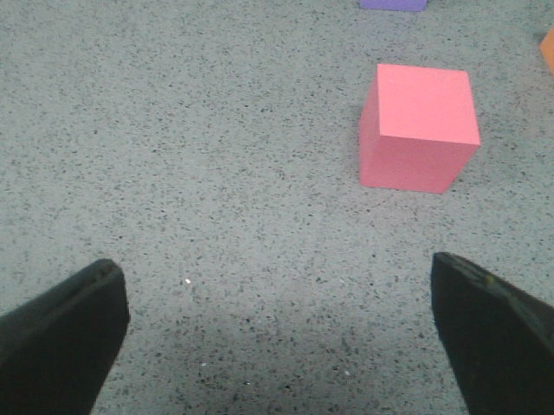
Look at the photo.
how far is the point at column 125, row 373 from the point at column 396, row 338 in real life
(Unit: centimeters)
15.5
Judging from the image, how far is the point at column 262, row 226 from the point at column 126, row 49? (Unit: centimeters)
20.2
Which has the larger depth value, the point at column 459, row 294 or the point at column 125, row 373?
point at column 125, row 373
